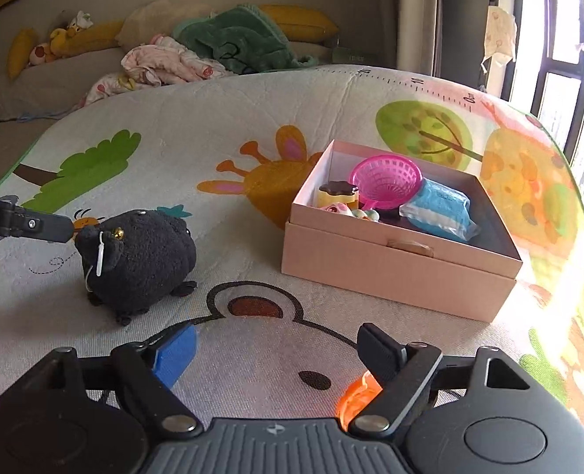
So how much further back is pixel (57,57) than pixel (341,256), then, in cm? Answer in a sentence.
Relative to the camera, pixel (57,57) is deeper than pixel (341,256) by 85.2 centimetres.
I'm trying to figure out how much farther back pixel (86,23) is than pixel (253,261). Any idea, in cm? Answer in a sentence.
The distance from the camera to pixel (86,23) exceeds that to pixel (253,261) by 74.2 centimetres.
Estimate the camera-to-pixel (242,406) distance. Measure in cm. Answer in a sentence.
From the viewpoint of this photo, pixel (242,406) is 17.7 centimetres away.
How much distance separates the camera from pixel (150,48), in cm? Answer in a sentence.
In camera coordinates, pixel (150,48) has a depth of 79.4 centimetres.
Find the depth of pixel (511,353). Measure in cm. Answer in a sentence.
Seen from the camera, pixel (511,353) lies at a depth of 22.0 centimetres.
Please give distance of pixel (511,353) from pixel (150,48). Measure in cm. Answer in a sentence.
distance from pixel (511,353) to pixel (150,48) is roughly 106.8 centimetres
